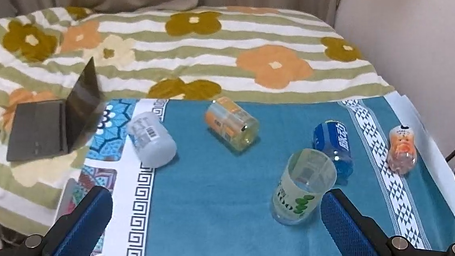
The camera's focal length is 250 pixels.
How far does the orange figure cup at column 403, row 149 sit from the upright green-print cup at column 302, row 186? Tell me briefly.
Just about 25.3 centimetres.

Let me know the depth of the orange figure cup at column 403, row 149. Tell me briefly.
The orange figure cup at column 403, row 149 sits about 35.4 centimetres away.

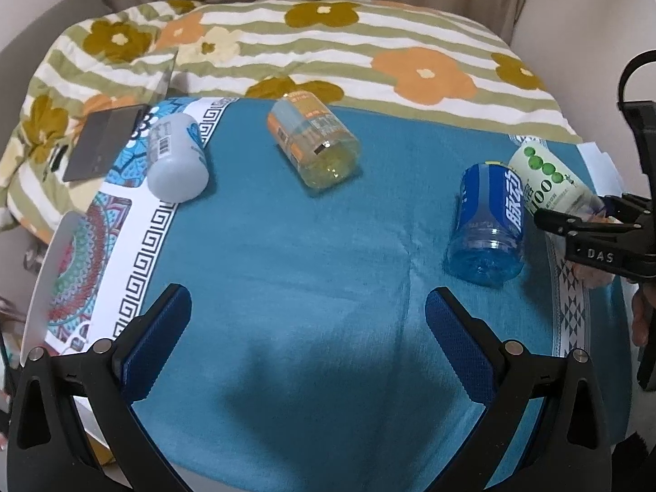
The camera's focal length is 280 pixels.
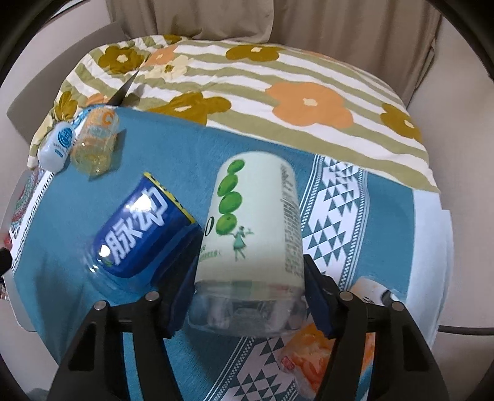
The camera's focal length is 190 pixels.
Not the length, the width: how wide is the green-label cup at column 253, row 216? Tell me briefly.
That'd be about 5.3 centimetres.

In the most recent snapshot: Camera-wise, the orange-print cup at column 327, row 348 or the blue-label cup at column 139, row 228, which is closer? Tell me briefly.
The nearer one is the orange-print cup.

